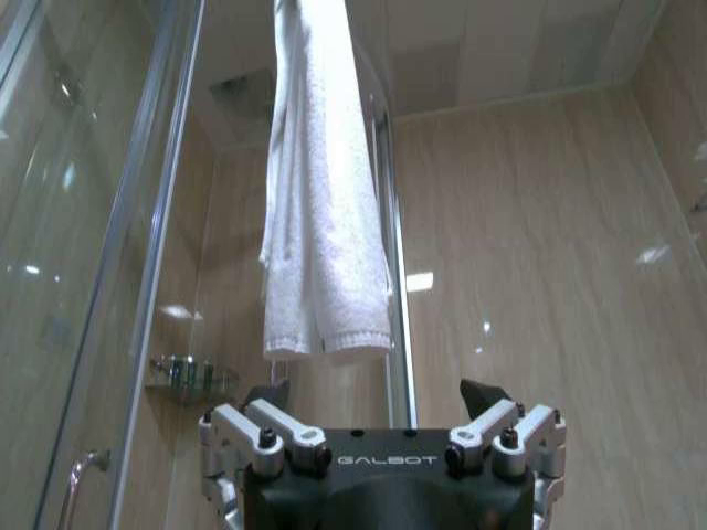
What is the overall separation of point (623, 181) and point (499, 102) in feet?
1.78

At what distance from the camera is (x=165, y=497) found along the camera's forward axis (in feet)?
3.90

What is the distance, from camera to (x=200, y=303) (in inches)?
57.23

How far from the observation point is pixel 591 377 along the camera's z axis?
117.2 centimetres

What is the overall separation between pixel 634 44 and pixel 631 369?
99.9 cm

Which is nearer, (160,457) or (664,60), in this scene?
(160,457)

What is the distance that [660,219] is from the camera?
132.4 centimetres

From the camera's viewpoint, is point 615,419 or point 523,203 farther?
point 523,203

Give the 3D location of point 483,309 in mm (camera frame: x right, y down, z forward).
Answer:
(458, 105, 1298)

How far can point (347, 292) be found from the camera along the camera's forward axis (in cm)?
50.0

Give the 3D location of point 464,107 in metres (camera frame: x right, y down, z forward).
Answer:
(0.483, -0.548, 1.608)

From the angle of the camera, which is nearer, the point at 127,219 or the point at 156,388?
the point at 127,219

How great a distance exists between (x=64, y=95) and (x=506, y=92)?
1.55 m

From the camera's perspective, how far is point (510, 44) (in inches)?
55.96

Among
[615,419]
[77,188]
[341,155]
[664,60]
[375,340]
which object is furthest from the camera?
[664,60]

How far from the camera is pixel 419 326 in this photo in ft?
4.30

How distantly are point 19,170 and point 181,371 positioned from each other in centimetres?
63.2

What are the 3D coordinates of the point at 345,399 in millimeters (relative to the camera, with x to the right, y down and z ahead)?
(-39, 337, 1259)

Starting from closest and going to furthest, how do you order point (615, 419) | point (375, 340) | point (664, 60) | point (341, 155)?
point (375, 340), point (341, 155), point (615, 419), point (664, 60)

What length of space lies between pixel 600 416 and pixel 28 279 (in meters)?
1.52

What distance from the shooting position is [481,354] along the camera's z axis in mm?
1245

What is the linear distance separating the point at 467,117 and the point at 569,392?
939mm

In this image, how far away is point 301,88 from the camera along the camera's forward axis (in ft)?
2.20
